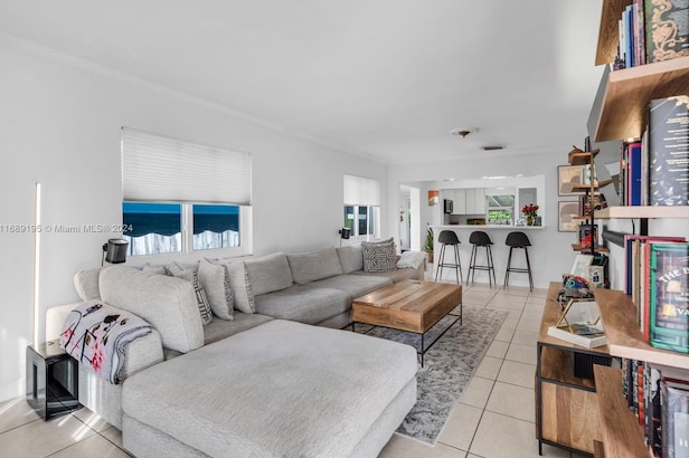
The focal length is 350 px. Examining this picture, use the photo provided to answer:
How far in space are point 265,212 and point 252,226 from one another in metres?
0.27

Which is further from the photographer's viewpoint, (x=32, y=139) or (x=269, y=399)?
(x=32, y=139)

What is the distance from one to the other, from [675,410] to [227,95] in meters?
3.72

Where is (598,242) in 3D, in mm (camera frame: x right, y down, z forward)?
(2684, 147, 3655)

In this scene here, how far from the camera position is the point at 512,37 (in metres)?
2.34

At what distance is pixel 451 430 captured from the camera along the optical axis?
2.08 metres

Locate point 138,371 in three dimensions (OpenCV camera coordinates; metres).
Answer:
(-1.14, 0.79, 1.95)

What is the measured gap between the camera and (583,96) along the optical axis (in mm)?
3459

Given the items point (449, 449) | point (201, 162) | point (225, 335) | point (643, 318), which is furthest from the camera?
point (201, 162)

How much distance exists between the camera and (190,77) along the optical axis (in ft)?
9.93

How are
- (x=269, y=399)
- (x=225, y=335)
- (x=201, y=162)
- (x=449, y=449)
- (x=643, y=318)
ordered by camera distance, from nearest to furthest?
1. (x=643, y=318)
2. (x=269, y=399)
3. (x=449, y=449)
4. (x=225, y=335)
5. (x=201, y=162)

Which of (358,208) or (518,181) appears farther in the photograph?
(518,181)

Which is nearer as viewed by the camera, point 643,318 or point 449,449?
point 643,318

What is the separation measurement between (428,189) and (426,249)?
1754 mm

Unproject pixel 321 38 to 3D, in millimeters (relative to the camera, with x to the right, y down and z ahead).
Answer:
(-154, -1289, 2361)

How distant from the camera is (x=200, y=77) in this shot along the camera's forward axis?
9.95 feet

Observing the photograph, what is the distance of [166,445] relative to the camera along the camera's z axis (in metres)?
1.63

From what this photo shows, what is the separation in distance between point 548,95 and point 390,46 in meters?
1.97

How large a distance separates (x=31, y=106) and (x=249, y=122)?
2034mm

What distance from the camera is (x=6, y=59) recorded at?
95.1 inches

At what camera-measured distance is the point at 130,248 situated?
316 centimetres

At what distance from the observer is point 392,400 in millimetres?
1851

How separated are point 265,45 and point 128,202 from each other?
6.18 feet
